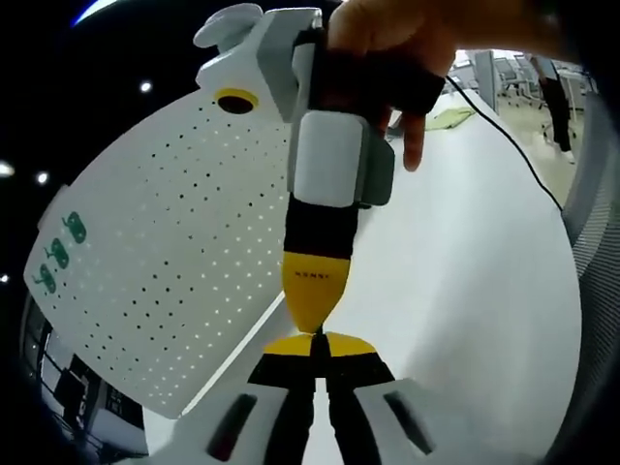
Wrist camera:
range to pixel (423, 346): 15.2 centimeters
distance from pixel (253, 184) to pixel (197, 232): 11.6 centimeters
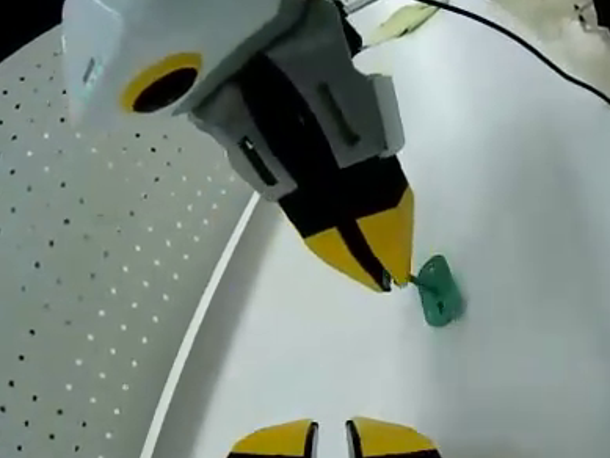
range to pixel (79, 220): 26.3 centimeters
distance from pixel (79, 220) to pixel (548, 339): 36.4 centimeters
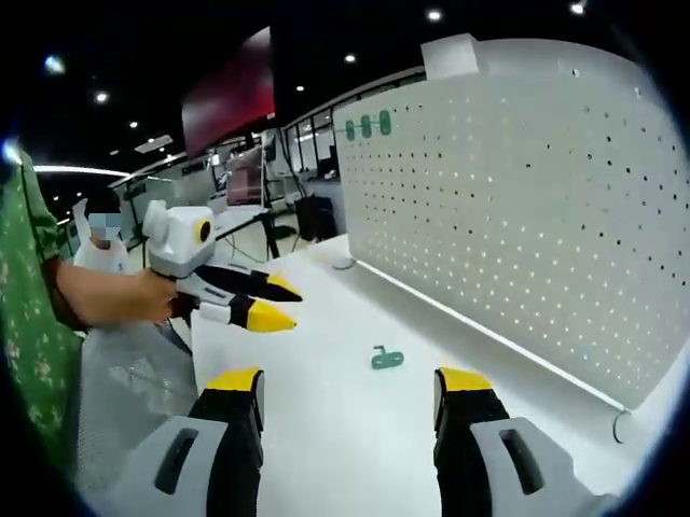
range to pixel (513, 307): 25.2 centimeters
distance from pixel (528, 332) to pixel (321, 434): 30.2 centimeters
